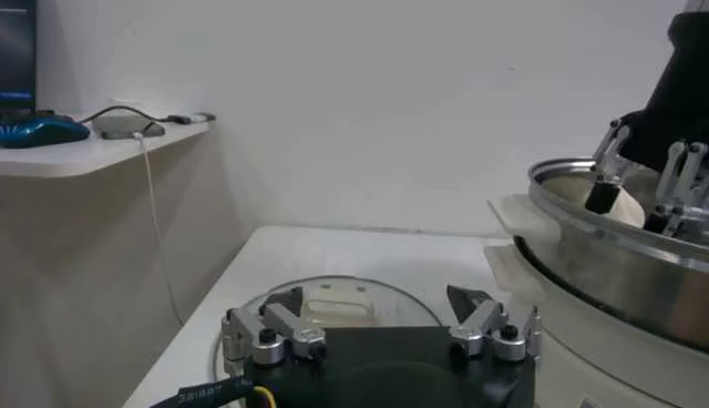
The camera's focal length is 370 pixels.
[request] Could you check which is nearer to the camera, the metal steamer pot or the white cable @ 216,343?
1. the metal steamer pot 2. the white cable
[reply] 1
